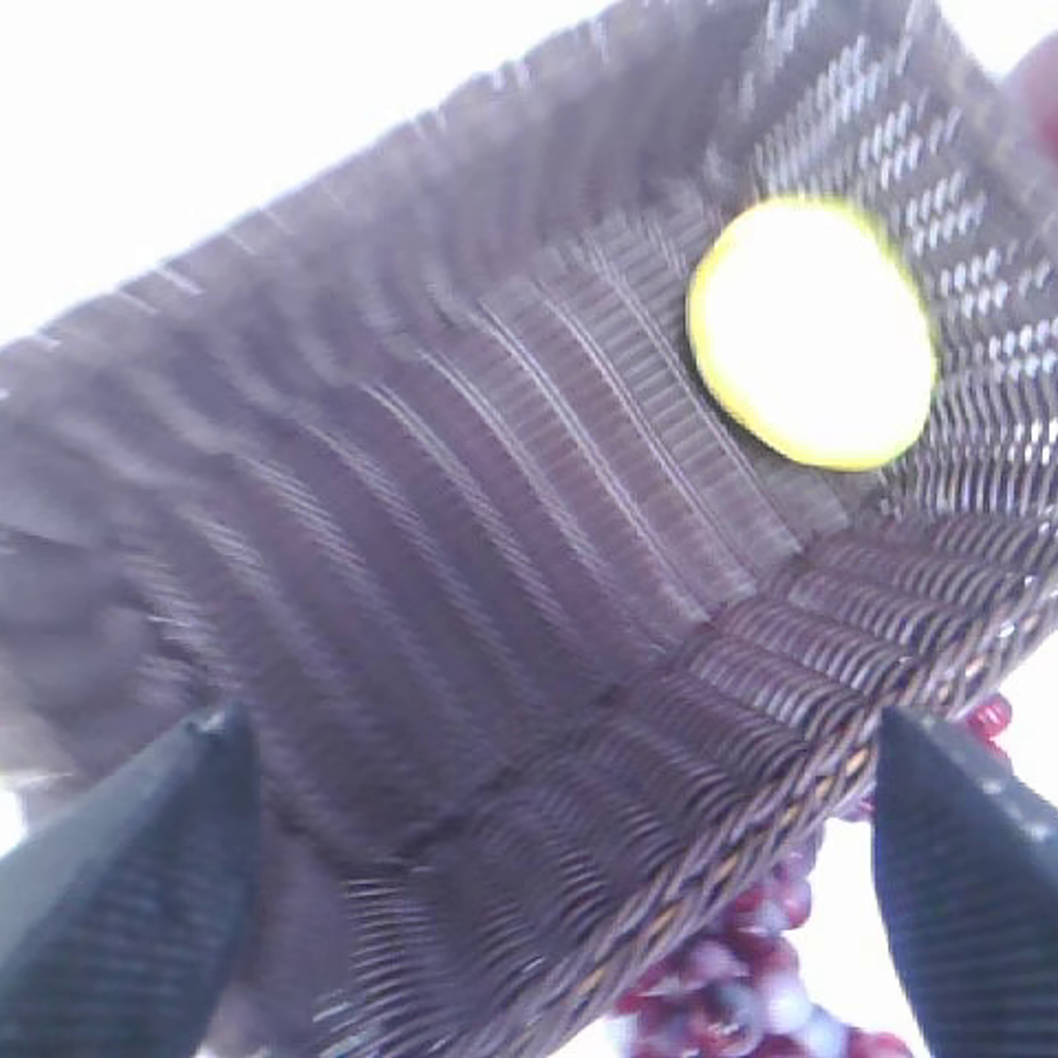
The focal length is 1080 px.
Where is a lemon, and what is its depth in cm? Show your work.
Position in the image: (810, 320)
Endpoints: (735, 220), (893, 457)
Apparent size = √((893 − 735)² + (457 − 220)²) = 285 px
True size ≈ 10.3 cm
Depth = focal length × true size ÷ apparent size = 1080 × 10.3 ÷ 285 = 39.0 cm
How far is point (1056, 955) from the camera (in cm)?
8.1
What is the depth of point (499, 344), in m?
0.393
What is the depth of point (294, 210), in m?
0.293
